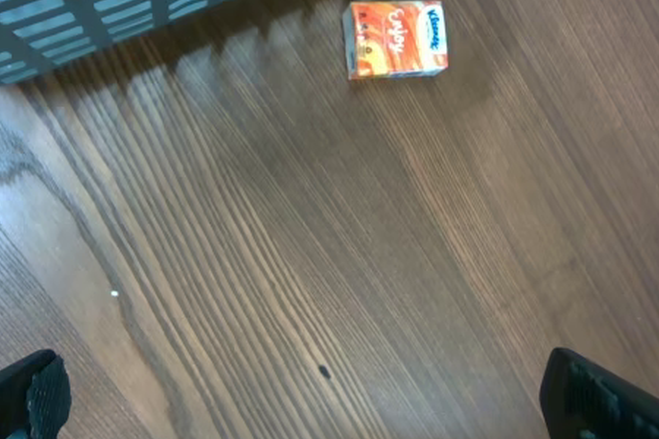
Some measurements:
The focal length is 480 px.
Q: From the image, estimate how long the small orange box really is. Answer in a sentence.
A: The physical length of the small orange box comes to roughly 77 millimetres.
